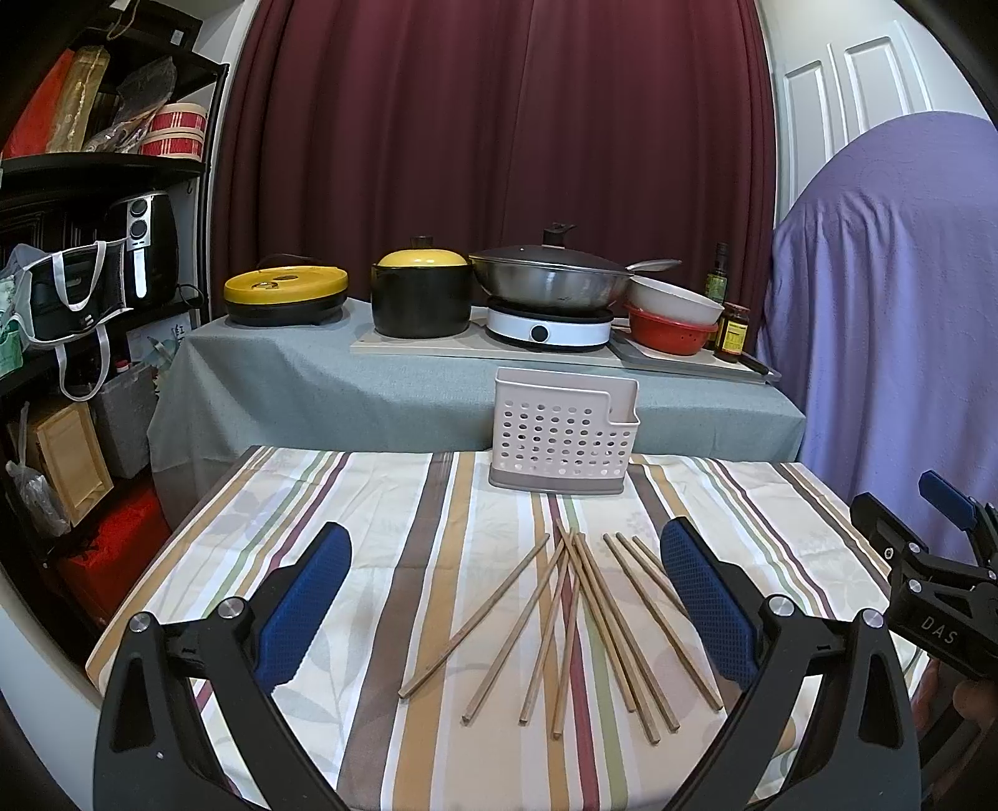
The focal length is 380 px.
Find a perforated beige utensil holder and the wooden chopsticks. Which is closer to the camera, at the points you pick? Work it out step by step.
Perforated beige utensil holder: pixel (565, 434), depth ≈ 47.0 cm
Wooden chopsticks: pixel (570, 633), depth ≈ 29.4 cm
Depths: 29.4 < 47.0
Answer: wooden chopsticks
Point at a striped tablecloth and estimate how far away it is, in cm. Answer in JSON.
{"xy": [387, 524], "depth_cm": 41.7}
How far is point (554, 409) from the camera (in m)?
0.456
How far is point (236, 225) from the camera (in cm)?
85.8
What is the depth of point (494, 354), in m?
0.693
